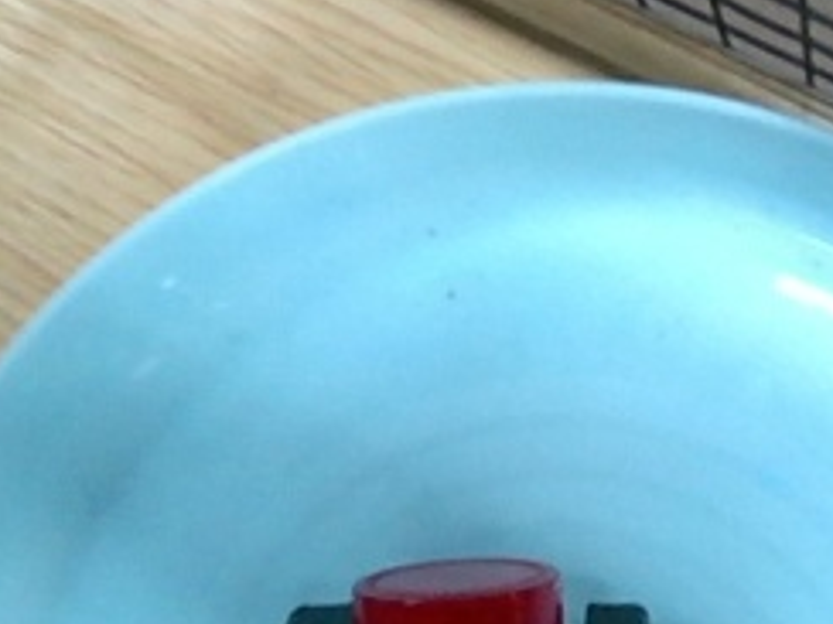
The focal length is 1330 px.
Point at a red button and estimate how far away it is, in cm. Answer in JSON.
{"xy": [462, 615], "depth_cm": 13.4}
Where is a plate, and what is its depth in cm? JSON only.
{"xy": [667, 342], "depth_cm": 17.4}
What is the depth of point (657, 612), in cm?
17.0
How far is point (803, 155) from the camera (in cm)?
15.8
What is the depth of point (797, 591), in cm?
16.7
